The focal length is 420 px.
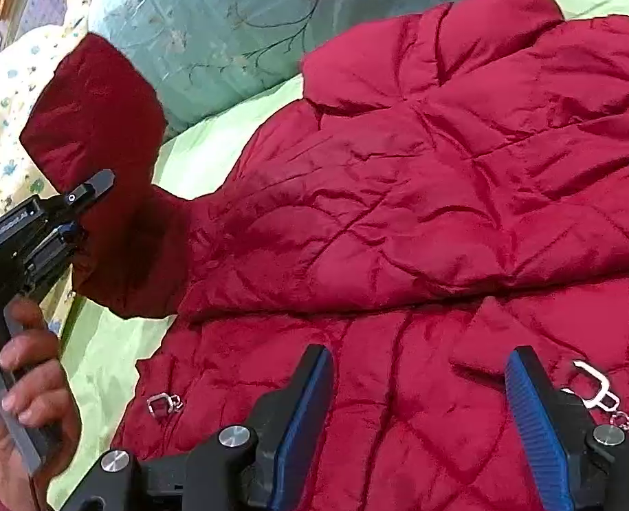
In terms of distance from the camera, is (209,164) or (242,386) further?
(209,164)

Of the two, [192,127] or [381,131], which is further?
[192,127]

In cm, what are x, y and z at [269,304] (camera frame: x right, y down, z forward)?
(-3.2, 3.3, 29.0)

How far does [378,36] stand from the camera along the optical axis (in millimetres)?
373

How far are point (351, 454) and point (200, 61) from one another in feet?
1.972

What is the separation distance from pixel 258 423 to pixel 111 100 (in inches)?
11.48

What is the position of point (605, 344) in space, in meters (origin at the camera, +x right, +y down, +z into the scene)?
(0.120, 0.040, 0.145)

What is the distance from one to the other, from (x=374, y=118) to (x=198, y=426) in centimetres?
26.1

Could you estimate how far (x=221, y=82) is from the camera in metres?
0.625

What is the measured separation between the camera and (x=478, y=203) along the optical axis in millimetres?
231

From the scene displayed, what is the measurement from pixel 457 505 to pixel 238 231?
25.0 cm

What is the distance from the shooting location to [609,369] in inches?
5.49

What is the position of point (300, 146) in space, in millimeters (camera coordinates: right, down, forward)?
(-13, -89, 342)

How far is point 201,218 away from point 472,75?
255mm

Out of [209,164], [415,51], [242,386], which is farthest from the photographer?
[209,164]

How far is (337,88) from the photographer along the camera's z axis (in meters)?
0.382

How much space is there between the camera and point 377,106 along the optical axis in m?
0.357

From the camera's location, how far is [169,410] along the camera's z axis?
1.028ft

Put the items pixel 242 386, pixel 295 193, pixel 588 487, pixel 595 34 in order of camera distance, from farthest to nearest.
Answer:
pixel 295 193 > pixel 242 386 > pixel 595 34 > pixel 588 487

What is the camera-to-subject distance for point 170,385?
1.080 ft

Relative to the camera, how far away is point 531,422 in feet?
0.277

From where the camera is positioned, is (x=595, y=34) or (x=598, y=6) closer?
(x=595, y=34)

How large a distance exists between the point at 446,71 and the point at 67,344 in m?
0.703
